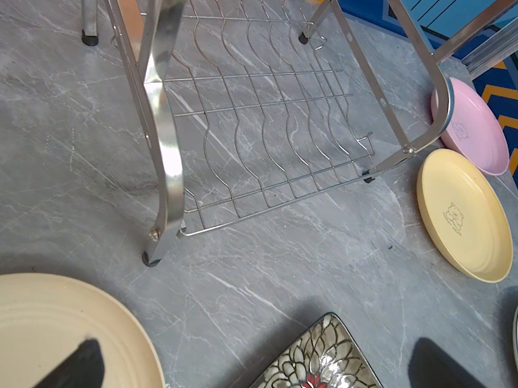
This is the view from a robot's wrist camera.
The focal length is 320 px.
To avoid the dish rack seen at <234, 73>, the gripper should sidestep right.
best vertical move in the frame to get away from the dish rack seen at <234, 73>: down
